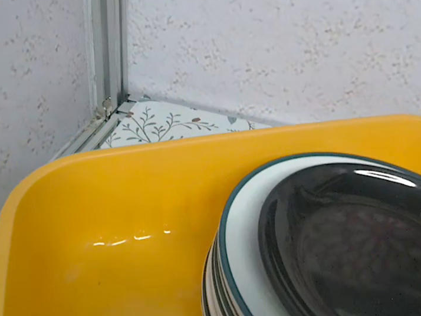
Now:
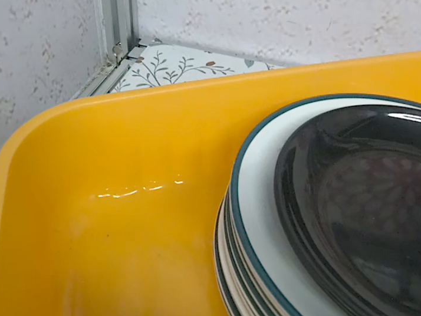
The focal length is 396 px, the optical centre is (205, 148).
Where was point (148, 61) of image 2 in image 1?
[137, 115]
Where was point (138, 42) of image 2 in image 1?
[128, 98]
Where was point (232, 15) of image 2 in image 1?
[216, 75]
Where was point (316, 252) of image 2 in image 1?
[297, 296]
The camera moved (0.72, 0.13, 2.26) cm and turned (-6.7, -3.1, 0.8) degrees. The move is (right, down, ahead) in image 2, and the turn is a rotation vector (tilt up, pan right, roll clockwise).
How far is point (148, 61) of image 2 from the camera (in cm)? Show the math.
Same point in image 1: (137, 115)
Lens distortion: small, but non-square pixels can throw off triangulation
Depth by eye ≈ 41.6 cm
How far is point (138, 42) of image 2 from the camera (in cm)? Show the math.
Same point in image 1: (128, 98)
Lens distortion: small, but non-square pixels can throw off triangulation
Depth by eye ≈ 50.0 cm
